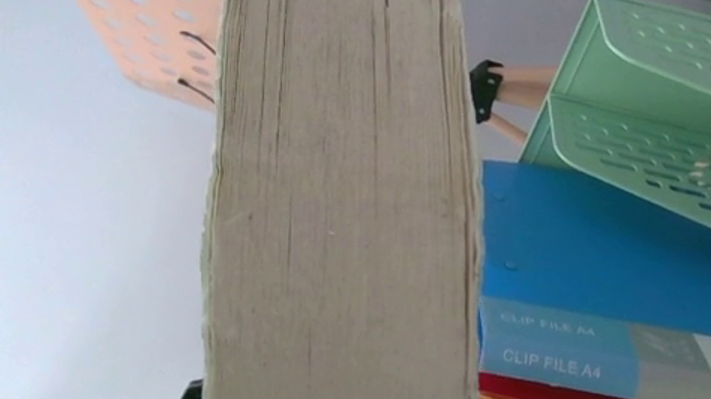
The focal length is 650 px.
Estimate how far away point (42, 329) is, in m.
0.911
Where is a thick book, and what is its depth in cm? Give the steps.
Pixel: (341, 248)
Edge pixels: (209, 212), (479, 212)
Apparent size = 479 - 209 = 270 px
Actual size: about 2.9 cm
Depth = focal length * actual size / apparent size = 650 * 2.9 / 270 = 7.0 cm
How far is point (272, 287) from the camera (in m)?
0.067
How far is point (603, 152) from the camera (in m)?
0.451
